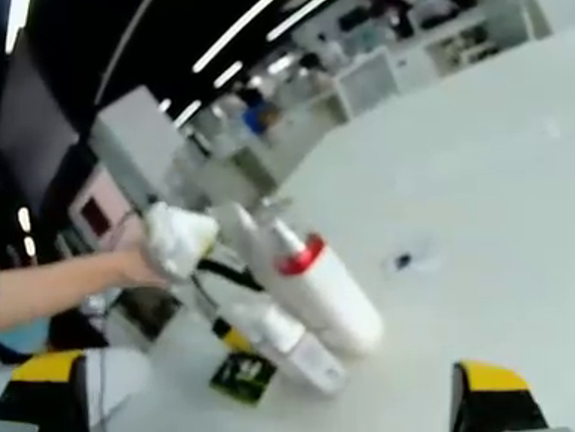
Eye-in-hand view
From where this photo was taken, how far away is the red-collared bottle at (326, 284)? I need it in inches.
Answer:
9.6 inches
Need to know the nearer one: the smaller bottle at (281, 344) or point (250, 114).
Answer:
the smaller bottle at (281, 344)
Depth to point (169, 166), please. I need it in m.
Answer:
4.216 metres
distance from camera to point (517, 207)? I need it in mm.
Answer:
288 millimetres
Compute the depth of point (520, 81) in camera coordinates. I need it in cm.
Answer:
50.0 centimetres
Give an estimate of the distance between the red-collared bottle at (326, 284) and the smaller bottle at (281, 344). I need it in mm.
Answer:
58 millimetres
